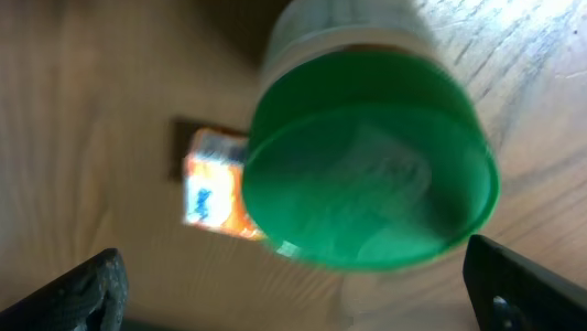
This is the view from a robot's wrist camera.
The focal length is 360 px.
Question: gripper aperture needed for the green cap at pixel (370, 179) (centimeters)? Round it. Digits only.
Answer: 6

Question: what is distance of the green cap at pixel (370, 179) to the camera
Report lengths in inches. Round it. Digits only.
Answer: 4

